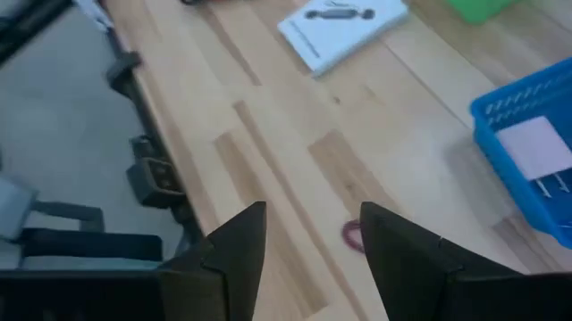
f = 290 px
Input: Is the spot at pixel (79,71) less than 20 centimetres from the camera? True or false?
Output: False.
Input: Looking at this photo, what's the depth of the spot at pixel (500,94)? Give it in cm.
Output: Approximately 21.0 centimetres.
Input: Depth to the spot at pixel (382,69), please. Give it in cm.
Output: Approximately 30.5 centimetres.
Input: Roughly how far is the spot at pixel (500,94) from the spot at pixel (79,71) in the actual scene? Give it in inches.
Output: Approximately 21.9 inches.
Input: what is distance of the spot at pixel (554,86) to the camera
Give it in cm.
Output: Approximately 22.3 centimetres.
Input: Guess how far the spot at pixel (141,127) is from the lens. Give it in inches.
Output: Approximately 15.3 inches.
